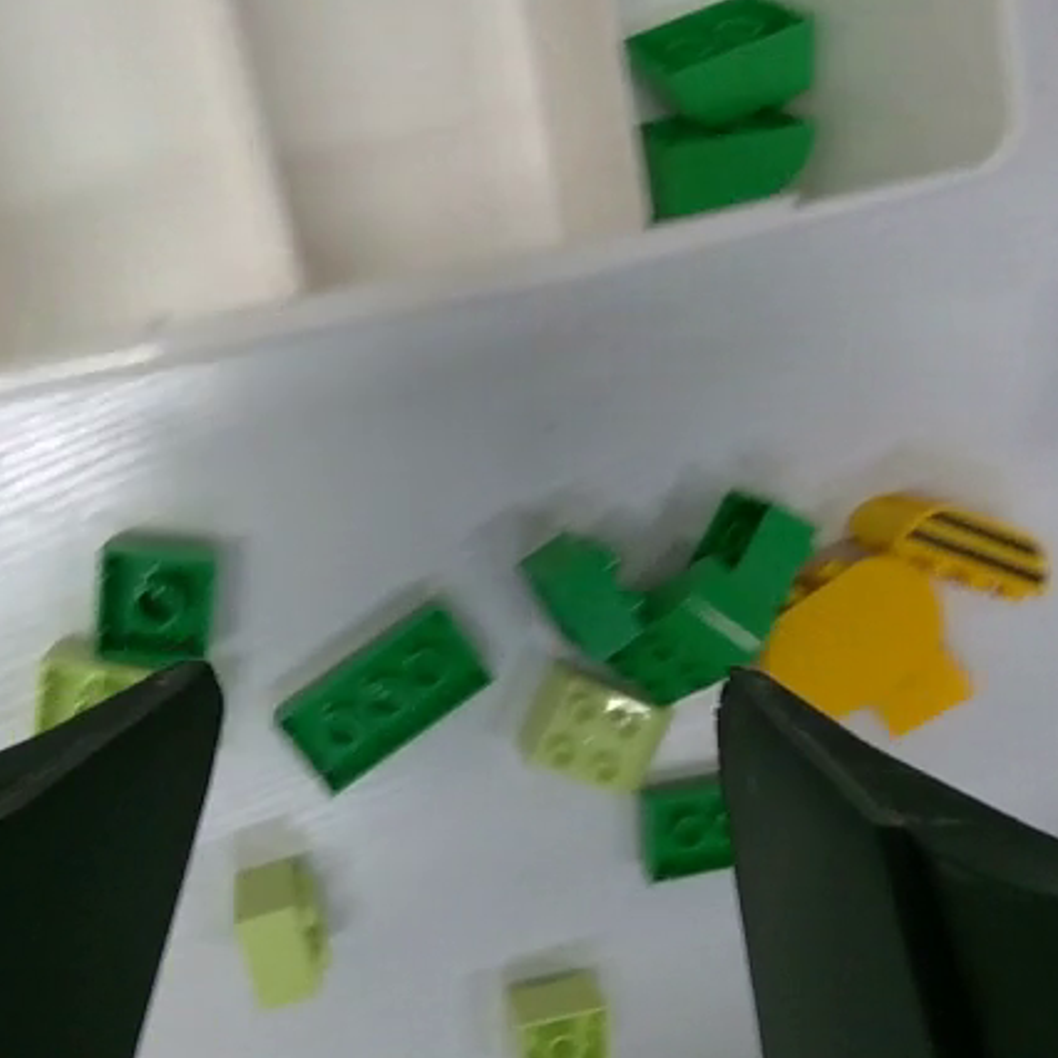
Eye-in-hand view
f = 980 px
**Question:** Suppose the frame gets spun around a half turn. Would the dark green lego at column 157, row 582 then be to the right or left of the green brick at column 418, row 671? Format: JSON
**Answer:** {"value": "right"}

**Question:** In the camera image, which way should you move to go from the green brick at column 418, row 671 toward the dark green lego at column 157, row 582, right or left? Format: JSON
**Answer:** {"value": "left"}

